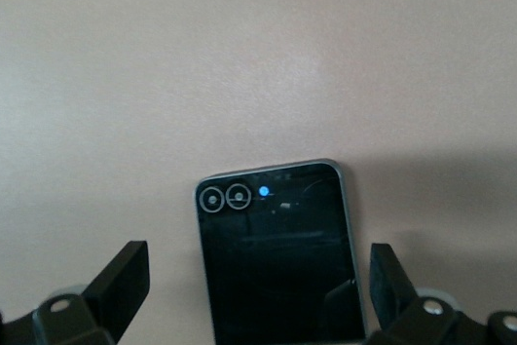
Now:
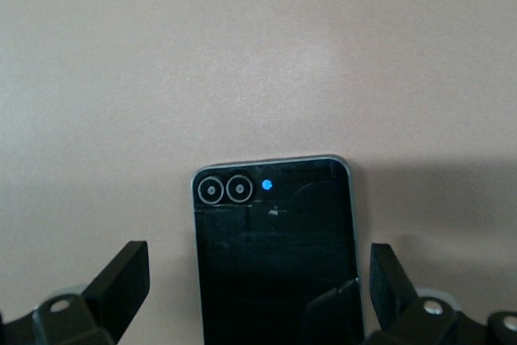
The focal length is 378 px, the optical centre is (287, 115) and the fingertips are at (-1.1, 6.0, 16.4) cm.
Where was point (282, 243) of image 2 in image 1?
[282, 245]
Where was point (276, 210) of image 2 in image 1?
[274, 214]
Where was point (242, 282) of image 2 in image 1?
[247, 284]
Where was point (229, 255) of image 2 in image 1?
[233, 260]
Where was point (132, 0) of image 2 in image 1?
[129, 24]
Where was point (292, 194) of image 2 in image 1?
[289, 198]
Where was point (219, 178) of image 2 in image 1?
[219, 188]
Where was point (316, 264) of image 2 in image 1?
[316, 263]
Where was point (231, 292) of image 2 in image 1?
[237, 295]
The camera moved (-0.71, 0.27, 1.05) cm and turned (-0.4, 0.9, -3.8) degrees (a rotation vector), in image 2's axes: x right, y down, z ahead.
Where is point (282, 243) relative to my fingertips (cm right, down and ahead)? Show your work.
In image 1: (282, 245)
Lens distortion: small
Without the rotation = (282, 245) rotated by (0.4, -0.9, 3.8) degrees = (268, 241)
Disparity in x = 268 - 282 = -14 px
Pixels from centre = 268 - 287 = -19 px
Depth = (focal length * move right - pixels from centre * move ahead) / disparity = (378 * (-0.71) - (-19) * 1.05) / (-14) = (-268.38 - (-19.95)) / (-14) = -248.43 / (-14) = 17.7 cm
Right of the camera = (x - centre x) * depth / focal length = (282 - 287) * 17.7 / 378 = -0.2 cm
Down from the camera = (y - centre y) * depth / focal length = (243 - 115) * 17.7 / 378 = 6.0 cm
From the fingertips = (right, down, depth) - fingertips = (-0.2, 6.0, 17.7) - (-1.1, 6.0, 16.4) = (0.9, 0.0, 1.3) cm
Would the fingertips close on that exact spot? maybe
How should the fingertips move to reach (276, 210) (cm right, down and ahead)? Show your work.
In image 1: (274, 214)
Lens distortion: small
Without the rotation = (274, 214) rotated by (0.4, -0.9, 3.8) degrees = (262, 210)
Disparity in x = 262 - 276 = -14 px
Pixels from centre = 262 - 287 = -25 px
Depth = (focal length * move right - pixels from centre * move ahead) / disparity = (378 * (-0.71) - (-25) * 1.05) / (-14) = (-268.38 - (-26.25)) / (-14) = -242.13 / (-14) = 17.3 cm
Right of the camera = (x - centre x) * depth / focal length = (276 - 287) * 17.3 / 378 = -0.5 cm
Down from the camera = (y - centre y) * depth / focal length = (210 - 115) * 17.3 / 378 = 4.3 cm
From the fingertips = (right, down, depth) - fingertips = (-0.5, 4.3, 17.3) - (-1.1, 6.0, 16.4) = (0.6, -1.7, 0.9) cm
Would the fingertips close on that exact spot? maybe
